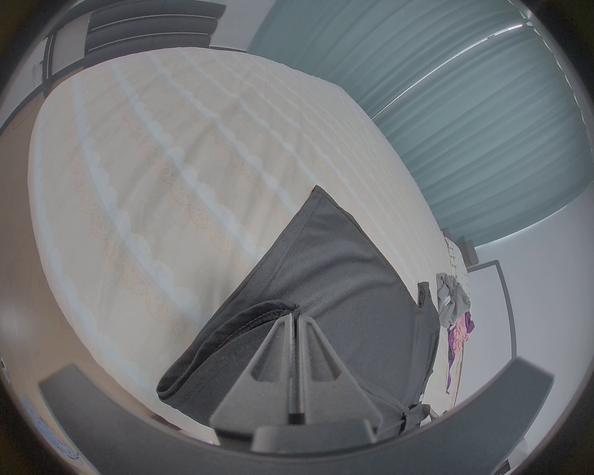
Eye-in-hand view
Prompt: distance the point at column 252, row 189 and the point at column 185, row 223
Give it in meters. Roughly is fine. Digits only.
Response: 0.08

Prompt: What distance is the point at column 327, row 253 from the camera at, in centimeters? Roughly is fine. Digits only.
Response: 20

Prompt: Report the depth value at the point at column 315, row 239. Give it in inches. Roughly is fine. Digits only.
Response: 8

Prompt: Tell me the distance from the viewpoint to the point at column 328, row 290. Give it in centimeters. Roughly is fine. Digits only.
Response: 18

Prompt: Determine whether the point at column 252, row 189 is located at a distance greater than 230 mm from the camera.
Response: no

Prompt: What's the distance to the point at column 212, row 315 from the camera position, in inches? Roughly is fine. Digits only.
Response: 5

